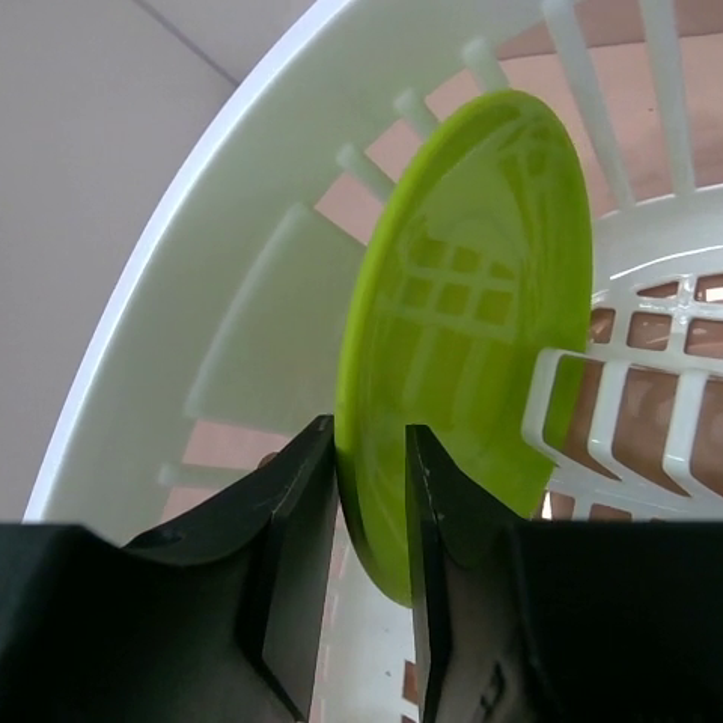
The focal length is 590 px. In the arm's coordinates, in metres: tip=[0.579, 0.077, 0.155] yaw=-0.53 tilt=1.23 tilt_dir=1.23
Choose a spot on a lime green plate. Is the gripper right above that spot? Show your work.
Lime green plate: pixel (475, 279)
Spot straight below the gripper: (369, 432)
Error right in the image: about 0.022 m
Error up in the image: about 0.046 m
Image right, in the arm's axes = (cos(yaw), sin(yaw)) = (cos(-0.53), sin(-0.53)) = (0.863, -0.506)
Image up, in the arm's axes = (-sin(yaw), cos(yaw)) = (0.506, 0.863)
Move = error right * image right + error up * image up = 0.022 * (0.863, -0.506) + 0.046 * (0.506, 0.863) = (0.042, 0.029) m
Goal = tip + move = (0.579, 0.077) + (0.042, 0.029) = (0.621, 0.106) m
Length of the move = sqrt(0.042^2 + 0.029^2) = 0.051 m
Lined up (within 0.02 m)? 0.051 >= 0.02, so no
